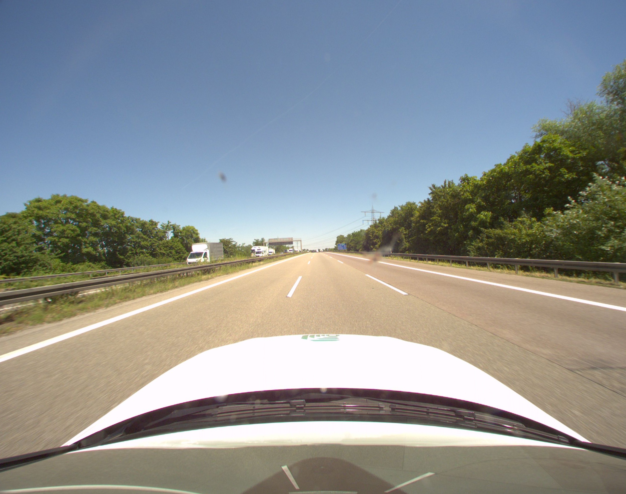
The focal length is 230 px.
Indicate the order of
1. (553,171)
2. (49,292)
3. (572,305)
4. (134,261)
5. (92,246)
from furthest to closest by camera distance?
(134,261), (92,246), (553,171), (49,292), (572,305)

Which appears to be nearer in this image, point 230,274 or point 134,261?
point 230,274

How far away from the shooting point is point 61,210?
28622 millimetres

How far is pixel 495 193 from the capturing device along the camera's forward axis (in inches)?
882

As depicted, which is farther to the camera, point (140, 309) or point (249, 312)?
point (140, 309)

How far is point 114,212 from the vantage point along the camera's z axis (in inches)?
1433

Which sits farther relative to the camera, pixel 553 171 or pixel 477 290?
pixel 553 171

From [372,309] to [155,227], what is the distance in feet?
173

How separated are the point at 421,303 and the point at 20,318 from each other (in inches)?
408

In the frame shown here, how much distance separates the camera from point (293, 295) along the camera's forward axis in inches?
309

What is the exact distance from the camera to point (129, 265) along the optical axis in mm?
37017

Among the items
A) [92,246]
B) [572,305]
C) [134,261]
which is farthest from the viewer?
[134,261]

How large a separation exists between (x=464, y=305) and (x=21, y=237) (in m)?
38.8

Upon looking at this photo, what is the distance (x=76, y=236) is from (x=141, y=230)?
15.6 m

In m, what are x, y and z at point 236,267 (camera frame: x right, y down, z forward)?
(-7.02, 1.92, 20.43)

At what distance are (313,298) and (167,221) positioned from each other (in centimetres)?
5766

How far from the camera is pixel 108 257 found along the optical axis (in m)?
35.4

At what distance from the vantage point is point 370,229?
191 ft

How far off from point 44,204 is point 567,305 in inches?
1777

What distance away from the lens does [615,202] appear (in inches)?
419

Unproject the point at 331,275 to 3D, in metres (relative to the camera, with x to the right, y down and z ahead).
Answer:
(0.80, 1.72, 13.58)

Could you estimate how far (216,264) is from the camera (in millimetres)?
17191

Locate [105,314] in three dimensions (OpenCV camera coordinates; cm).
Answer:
(-546, 175, 603)
